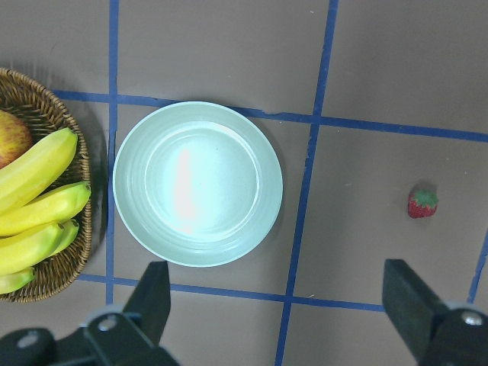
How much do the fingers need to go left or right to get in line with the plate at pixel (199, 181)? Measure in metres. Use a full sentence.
The sideways correction needed to align the end effector with the plate at pixel (199, 181) is 0.079 metres to the left.
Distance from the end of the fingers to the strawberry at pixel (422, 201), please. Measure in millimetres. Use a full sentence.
Right now, the strawberry at pixel (422, 201) is 314 millimetres from the gripper tips.
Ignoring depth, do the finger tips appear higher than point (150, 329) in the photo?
Yes.
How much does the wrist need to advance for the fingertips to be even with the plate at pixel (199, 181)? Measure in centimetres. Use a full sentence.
The forward offset of the plate at pixel (199, 181) from the gripper's fingertips along the gripper's pointing direction is 27.2 centimetres.
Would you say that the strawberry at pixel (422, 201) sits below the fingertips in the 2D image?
No.
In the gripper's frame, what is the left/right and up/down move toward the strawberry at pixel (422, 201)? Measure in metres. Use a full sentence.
To center the strawberry at pixel (422, 201) on the tool axis, the gripper moves 0.182 metres to the right and 0.036 metres down.
